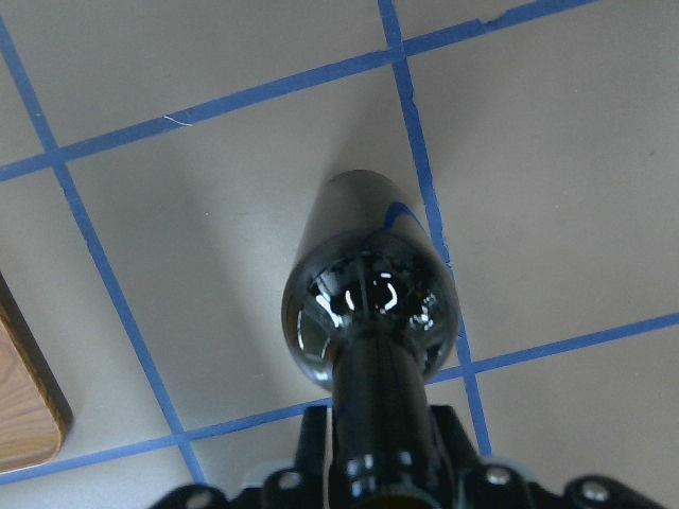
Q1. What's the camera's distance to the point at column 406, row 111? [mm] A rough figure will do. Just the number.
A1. 329

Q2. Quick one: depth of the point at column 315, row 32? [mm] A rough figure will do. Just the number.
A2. 314

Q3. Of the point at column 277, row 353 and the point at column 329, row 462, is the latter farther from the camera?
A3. No

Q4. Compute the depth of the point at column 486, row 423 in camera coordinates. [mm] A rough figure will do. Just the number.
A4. 404

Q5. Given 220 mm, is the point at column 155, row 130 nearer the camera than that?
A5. No

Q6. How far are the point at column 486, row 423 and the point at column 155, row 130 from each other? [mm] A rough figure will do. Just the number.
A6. 338

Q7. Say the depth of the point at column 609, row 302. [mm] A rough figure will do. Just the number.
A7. 370

